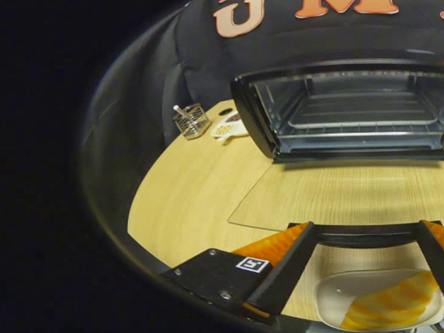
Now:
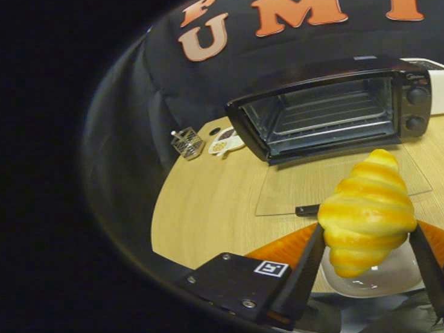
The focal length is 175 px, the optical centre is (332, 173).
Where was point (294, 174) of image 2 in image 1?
[304, 180]
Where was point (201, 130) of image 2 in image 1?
[212, 109]
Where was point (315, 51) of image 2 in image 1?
[352, 44]
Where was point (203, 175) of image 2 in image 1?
[199, 159]
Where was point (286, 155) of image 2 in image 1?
[299, 155]
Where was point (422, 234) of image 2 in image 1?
on the gripper
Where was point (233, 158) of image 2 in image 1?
[235, 147]
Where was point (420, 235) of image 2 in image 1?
on the gripper
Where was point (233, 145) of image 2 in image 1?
[239, 131]
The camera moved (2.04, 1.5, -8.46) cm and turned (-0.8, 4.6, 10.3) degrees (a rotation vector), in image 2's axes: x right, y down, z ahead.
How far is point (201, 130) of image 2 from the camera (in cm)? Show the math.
Match in image 1: (212, 109)
Lens distortion: too large to triangulate
Depth by eye ≈ 54.1 cm
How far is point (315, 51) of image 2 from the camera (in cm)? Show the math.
Match in image 1: (352, 44)
Lens distortion: too large to triangulate
Depth by eye ≈ 55.1 cm
